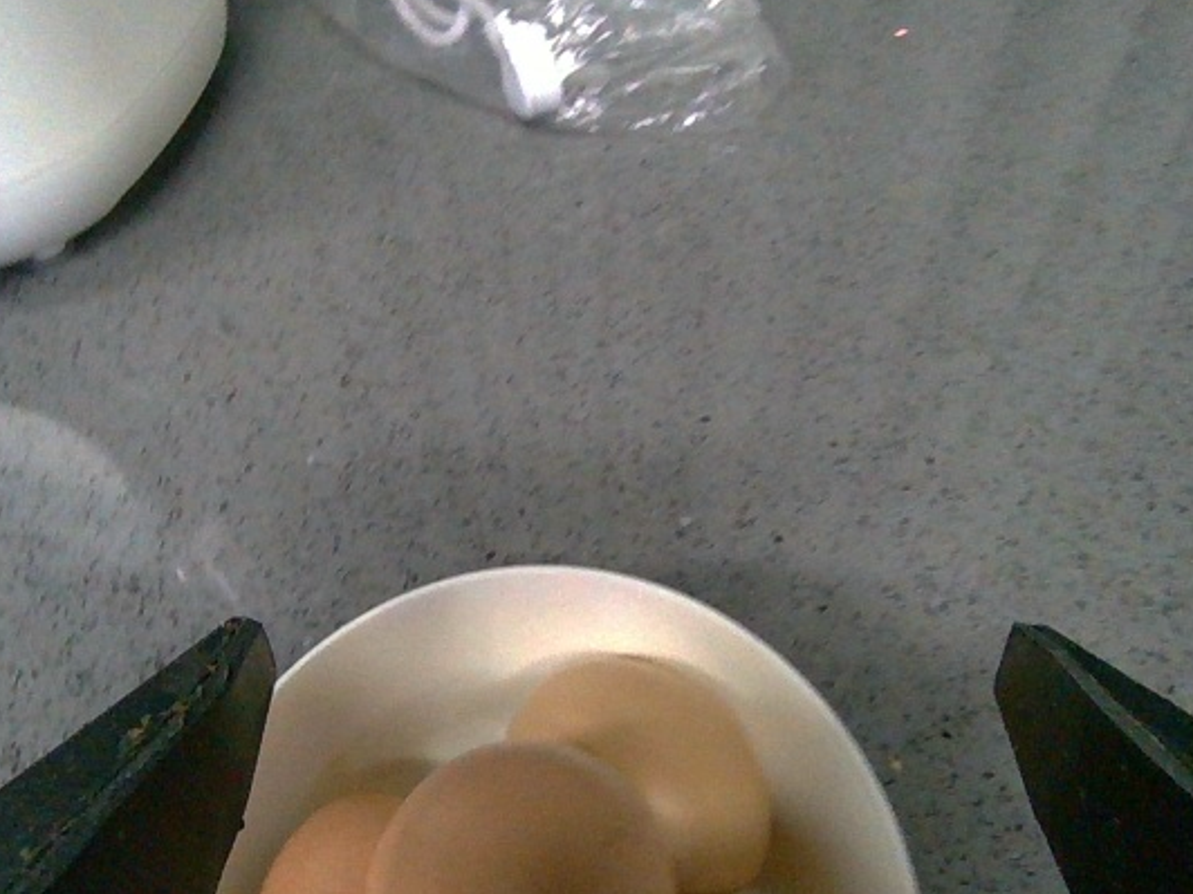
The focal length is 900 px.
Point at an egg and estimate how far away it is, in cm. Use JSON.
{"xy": [525, 861], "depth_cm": 10.6}
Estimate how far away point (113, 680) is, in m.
0.216
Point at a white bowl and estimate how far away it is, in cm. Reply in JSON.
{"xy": [424, 677], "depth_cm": 17.4}
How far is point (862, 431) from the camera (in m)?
0.250
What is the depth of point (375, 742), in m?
0.173
